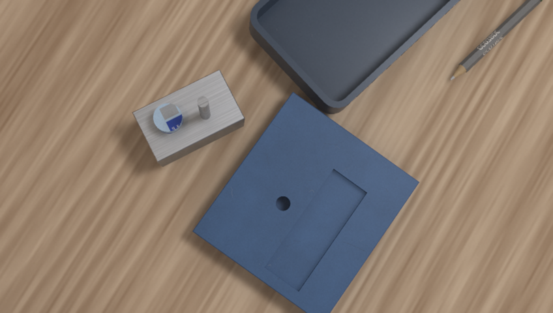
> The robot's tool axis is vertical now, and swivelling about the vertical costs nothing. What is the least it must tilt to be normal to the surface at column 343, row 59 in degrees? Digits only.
0
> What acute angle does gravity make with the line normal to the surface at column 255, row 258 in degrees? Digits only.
0
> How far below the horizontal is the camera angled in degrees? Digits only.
83
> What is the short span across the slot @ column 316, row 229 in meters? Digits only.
0.028
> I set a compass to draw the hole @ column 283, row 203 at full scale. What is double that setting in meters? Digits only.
0.010
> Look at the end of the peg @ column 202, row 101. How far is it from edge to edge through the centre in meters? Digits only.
0.007
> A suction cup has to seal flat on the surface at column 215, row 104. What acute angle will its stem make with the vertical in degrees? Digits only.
0
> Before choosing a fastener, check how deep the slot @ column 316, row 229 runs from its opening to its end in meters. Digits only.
0.003
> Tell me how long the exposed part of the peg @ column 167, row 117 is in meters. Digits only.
0.010
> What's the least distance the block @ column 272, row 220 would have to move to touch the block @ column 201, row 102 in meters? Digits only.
0.014
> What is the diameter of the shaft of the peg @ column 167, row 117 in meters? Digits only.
0.018
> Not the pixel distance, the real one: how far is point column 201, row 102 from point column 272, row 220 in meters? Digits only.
0.105
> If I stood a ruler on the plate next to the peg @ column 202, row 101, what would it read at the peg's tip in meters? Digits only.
0.049
